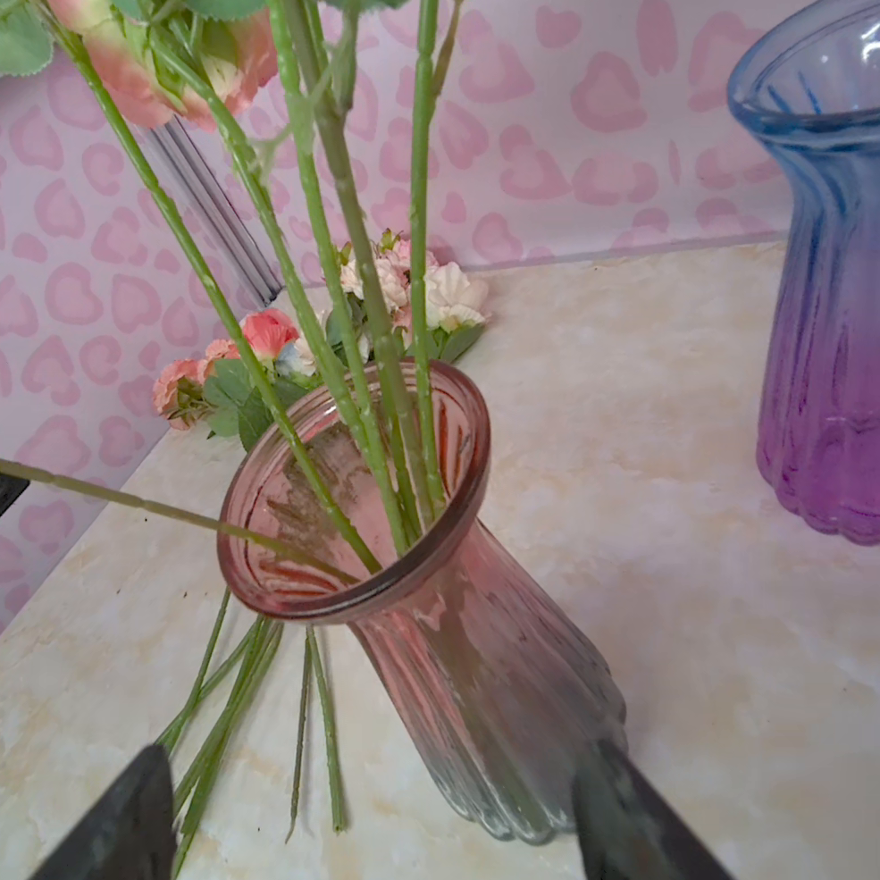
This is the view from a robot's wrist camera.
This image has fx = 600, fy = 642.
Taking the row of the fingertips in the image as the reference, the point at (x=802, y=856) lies below it.
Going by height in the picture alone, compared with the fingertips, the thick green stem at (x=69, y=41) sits higher.
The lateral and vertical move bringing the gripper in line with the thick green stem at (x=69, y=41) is 10.0 cm left and 10.7 cm up.
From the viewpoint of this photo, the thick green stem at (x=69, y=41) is 20.4 cm away.
